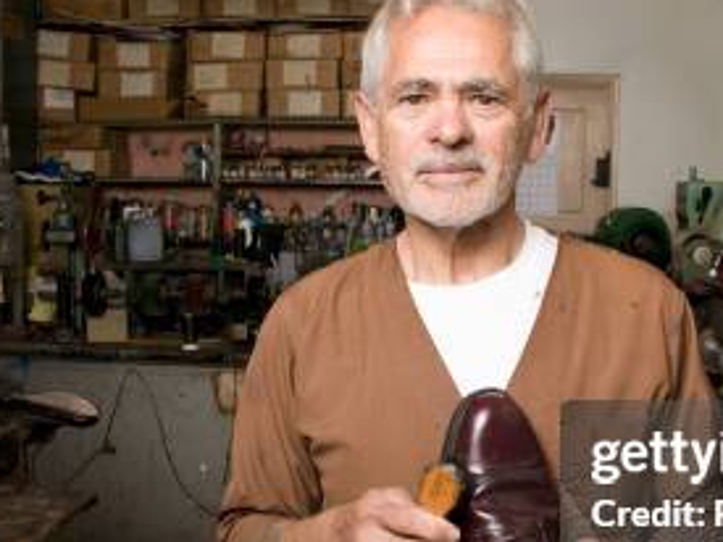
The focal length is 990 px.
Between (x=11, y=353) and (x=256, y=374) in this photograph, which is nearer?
(x=256, y=374)

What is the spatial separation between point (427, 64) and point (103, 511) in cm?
348

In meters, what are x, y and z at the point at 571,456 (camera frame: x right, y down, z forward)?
(0.23, 0.20, 1.08)

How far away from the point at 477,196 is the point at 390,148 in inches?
4.7

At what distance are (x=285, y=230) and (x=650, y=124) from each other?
2.29m

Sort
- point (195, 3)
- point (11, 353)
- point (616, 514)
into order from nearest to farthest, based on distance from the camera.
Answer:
1. point (616, 514)
2. point (11, 353)
3. point (195, 3)

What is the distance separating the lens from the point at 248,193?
5.85 m

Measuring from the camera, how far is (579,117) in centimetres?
602

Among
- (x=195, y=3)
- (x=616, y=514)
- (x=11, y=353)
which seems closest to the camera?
(x=616, y=514)

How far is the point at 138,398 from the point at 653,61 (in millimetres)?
3608

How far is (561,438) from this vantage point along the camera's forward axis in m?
1.08

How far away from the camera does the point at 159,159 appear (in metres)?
6.14

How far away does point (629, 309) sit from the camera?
1.15 meters

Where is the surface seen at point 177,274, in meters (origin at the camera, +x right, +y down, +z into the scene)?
(-0.87, 0.02, 4.78)

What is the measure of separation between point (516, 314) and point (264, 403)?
32 cm

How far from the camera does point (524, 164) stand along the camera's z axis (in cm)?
120

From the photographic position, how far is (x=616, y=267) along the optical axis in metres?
1.20

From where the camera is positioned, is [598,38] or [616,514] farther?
[598,38]

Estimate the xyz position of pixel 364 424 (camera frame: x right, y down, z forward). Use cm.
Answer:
(0, 17, 111)

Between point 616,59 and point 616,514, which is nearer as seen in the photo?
point 616,514

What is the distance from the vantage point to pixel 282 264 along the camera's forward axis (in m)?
5.00

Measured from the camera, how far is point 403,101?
1154 millimetres

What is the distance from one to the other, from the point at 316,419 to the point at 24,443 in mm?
1255
